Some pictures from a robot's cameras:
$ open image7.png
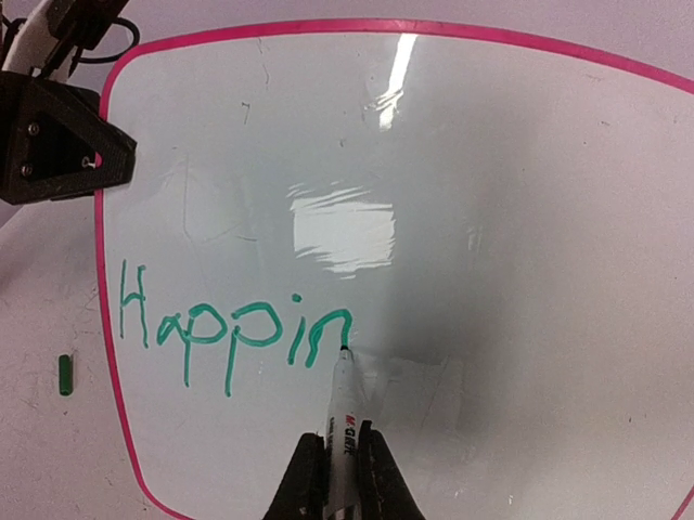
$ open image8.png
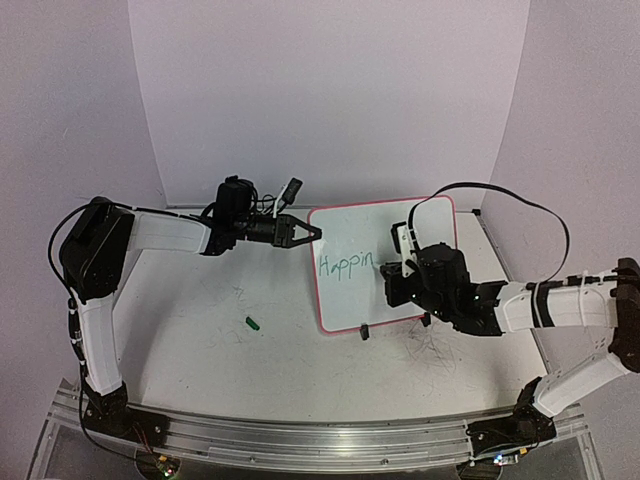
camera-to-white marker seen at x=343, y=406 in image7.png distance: 10.5 cm
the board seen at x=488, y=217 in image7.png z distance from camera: 12.7 cm
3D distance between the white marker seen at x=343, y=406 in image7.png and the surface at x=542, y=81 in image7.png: 13.2 cm
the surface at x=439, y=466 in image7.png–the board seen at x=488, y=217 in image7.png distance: 11.3 cm
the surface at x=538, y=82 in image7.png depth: 11.3 cm
